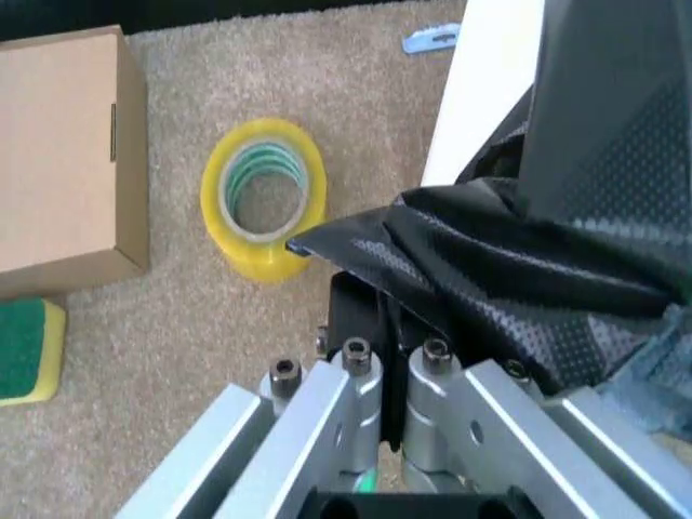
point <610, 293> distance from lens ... 93 millimetres
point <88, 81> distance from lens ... 309 millimetres
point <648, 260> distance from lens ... 89 millimetres
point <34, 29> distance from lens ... 352 millimetres
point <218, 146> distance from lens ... 330 millimetres
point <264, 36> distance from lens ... 397 millimetres
